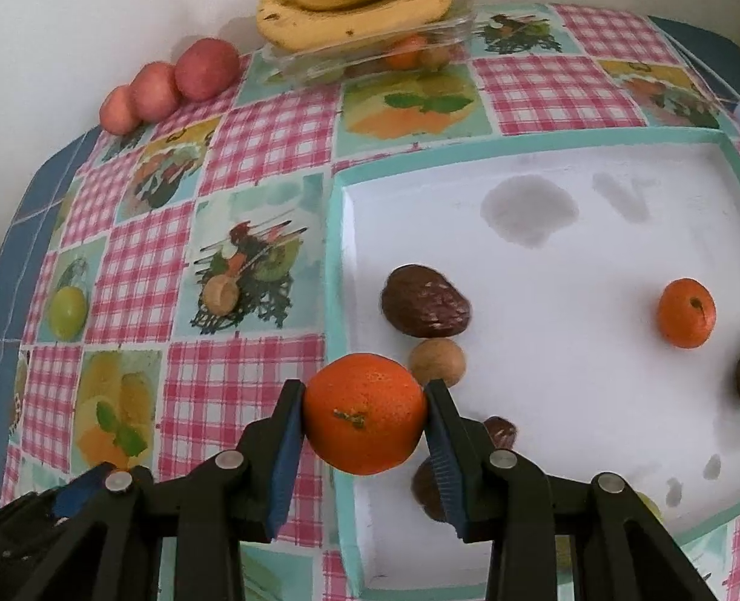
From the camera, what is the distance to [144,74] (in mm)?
312

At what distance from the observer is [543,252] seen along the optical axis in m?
0.184

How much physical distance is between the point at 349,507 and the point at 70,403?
0.267 metres

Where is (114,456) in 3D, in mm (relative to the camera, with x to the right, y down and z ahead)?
(-187, 116, 208)

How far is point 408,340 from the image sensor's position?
0.186m

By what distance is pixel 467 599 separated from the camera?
0.114 meters

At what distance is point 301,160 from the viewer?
0.829 feet

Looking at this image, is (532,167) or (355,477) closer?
(355,477)

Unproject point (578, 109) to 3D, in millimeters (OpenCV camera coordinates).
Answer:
(150, -136, 210)

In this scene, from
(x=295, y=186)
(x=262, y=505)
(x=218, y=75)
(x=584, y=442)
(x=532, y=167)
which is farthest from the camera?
(x=218, y=75)

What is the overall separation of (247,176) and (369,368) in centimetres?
21.7

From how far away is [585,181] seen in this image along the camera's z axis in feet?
0.627

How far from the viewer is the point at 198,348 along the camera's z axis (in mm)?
223

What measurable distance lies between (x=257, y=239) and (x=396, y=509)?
0.187 metres

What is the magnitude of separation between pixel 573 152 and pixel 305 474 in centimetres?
23.9

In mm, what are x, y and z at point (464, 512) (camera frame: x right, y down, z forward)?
(19, 43, 64)

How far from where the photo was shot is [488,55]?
0.870 ft

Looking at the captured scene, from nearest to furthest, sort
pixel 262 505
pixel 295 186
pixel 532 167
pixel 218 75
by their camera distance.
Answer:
1. pixel 262 505
2. pixel 532 167
3. pixel 295 186
4. pixel 218 75

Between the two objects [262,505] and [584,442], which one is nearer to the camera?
[262,505]

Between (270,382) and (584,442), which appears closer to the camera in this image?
(584,442)

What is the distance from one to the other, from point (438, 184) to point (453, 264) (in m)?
0.053

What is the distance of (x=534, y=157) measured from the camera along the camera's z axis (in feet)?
0.636

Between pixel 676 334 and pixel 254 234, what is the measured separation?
0.261 meters
